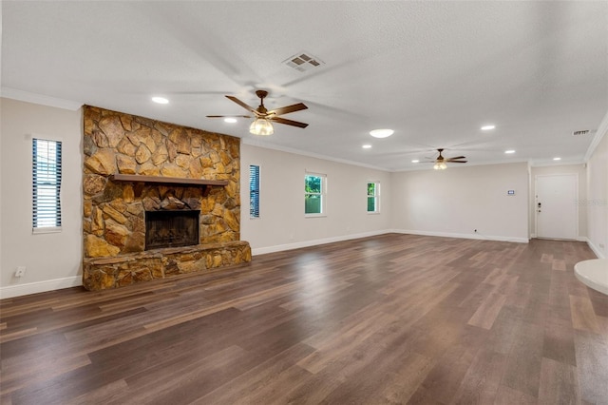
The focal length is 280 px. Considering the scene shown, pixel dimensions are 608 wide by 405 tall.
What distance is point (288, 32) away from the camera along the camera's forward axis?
2268 mm

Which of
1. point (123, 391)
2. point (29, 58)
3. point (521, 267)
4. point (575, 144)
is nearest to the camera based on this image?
point (123, 391)

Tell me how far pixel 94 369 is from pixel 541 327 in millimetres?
3863

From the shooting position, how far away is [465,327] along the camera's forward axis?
2701mm

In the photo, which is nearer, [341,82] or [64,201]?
[341,82]

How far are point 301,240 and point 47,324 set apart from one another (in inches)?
207

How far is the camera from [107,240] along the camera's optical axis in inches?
168

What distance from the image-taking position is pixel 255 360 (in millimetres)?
2141

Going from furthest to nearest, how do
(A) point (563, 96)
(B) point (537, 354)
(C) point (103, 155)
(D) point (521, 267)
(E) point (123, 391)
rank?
(D) point (521, 267) > (C) point (103, 155) > (A) point (563, 96) > (B) point (537, 354) > (E) point (123, 391)

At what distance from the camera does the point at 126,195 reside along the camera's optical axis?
447cm

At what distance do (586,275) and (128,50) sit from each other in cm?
356

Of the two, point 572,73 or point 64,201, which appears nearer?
point 572,73

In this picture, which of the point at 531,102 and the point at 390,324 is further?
the point at 531,102

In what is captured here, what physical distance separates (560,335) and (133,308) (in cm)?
432

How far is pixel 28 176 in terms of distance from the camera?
367 centimetres

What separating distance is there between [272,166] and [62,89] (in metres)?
3.92

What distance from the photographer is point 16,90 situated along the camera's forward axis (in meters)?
3.54

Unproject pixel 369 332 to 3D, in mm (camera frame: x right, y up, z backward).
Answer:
(605, -1205, -2602)

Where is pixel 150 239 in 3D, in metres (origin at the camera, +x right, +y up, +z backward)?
(-2.62, -0.62, -4.78)

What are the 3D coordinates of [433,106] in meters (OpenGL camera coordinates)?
(1.80, 1.34, -3.88)

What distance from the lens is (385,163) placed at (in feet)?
31.3

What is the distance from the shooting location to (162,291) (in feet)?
12.4

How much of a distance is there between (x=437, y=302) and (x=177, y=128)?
16.2ft
